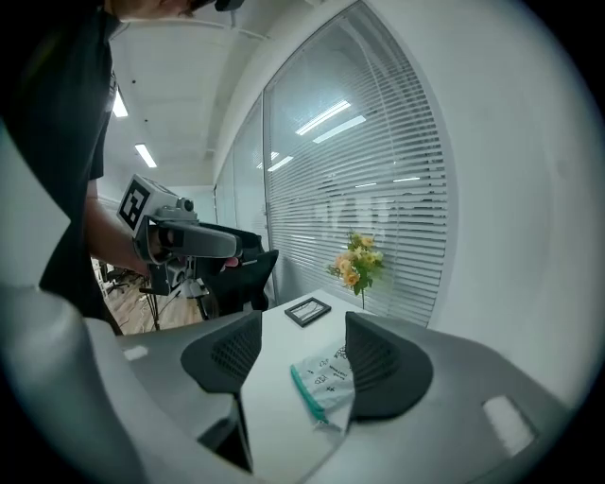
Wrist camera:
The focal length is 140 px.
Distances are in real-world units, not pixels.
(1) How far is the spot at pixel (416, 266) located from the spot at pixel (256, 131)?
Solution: roughly 157.5 centimeters
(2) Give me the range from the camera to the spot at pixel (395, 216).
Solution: roughly 42.6 centimeters
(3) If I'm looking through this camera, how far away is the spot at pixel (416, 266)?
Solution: roughly 38.8 centimeters
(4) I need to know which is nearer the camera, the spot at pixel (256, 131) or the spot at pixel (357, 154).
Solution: the spot at pixel (357, 154)
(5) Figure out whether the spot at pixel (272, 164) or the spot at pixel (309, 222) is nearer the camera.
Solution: the spot at pixel (309, 222)
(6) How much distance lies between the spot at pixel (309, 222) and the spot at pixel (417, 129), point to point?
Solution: roughly 61.1 centimeters
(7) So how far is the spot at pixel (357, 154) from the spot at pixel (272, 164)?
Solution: roughly 70.9 centimeters
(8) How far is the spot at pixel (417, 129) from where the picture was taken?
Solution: roughly 30.8 centimeters
